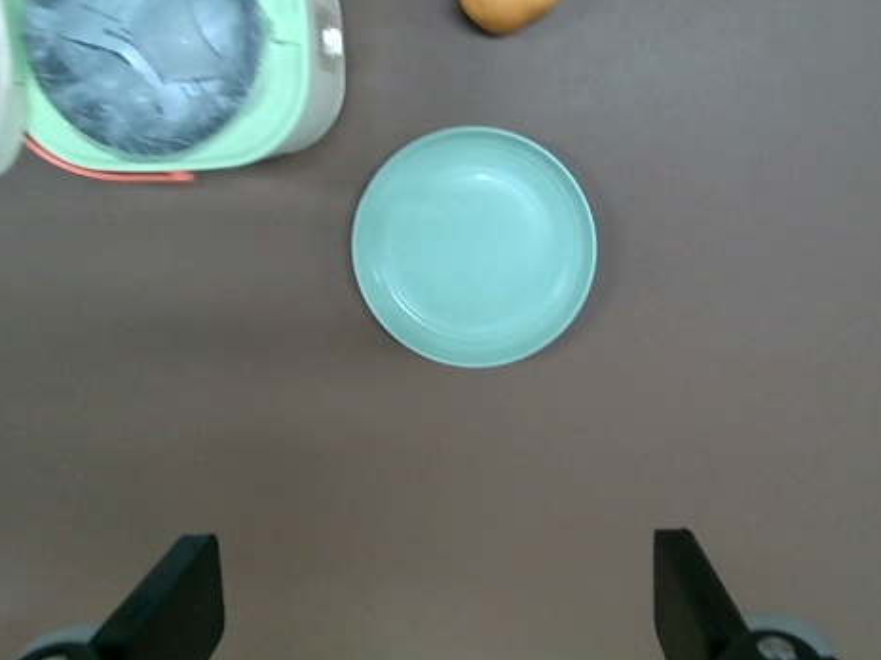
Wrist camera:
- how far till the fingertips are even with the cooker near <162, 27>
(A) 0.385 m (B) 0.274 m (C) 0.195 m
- (B) 0.274 m
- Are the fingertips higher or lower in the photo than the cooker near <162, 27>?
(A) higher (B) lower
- (B) lower
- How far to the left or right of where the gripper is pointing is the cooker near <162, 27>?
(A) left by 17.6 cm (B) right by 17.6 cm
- (A) left by 17.6 cm
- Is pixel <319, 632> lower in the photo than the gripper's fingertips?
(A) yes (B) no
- (A) yes
